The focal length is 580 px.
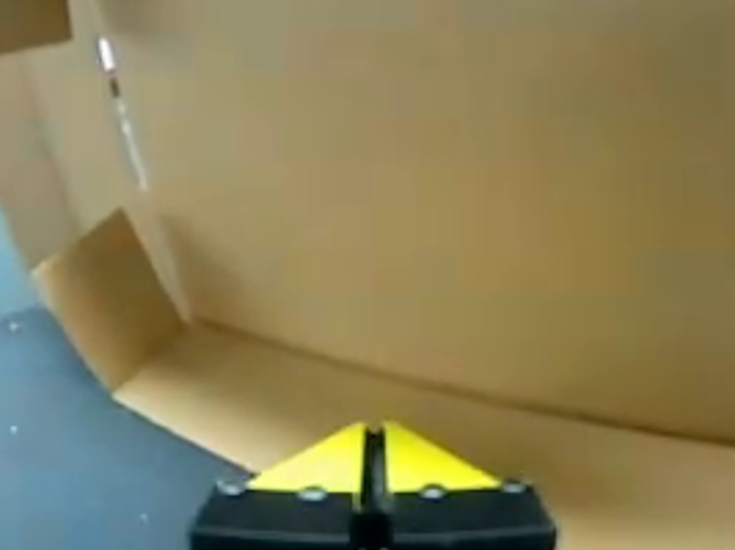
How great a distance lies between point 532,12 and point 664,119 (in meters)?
0.026

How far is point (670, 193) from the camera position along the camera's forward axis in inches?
3.22

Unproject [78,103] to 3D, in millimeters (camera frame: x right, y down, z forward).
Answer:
(-89, -50, 155)

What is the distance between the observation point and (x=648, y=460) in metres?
0.105

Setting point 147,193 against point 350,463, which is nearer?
point 350,463

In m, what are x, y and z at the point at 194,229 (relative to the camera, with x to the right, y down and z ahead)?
(-0.048, -0.012, 0.156)

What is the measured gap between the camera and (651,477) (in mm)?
102

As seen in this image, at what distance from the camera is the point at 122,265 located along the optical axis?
0.159m

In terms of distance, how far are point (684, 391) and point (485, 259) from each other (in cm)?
4.8

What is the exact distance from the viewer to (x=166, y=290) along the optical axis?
0.578 ft

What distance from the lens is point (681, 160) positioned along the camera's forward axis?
7.8 cm

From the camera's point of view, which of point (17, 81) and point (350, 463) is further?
point (17, 81)

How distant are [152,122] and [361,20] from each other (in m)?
0.073

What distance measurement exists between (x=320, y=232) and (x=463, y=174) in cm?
4.0

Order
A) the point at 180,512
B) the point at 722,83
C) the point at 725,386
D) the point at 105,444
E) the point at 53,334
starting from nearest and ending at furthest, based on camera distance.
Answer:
1. the point at 722,83
2. the point at 725,386
3. the point at 180,512
4. the point at 105,444
5. the point at 53,334

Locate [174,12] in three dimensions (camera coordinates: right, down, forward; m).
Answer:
(-0.045, -0.059, 0.117)

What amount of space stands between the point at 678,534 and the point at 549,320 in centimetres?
5.1

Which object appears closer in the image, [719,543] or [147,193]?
[719,543]

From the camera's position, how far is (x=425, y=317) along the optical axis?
126 millimetres

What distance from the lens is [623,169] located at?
8.4 centimetres

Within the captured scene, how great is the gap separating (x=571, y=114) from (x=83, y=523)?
5.43 inches

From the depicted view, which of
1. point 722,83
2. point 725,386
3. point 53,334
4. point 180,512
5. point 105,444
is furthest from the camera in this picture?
point 53,334

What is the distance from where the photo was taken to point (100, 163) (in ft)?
0.538
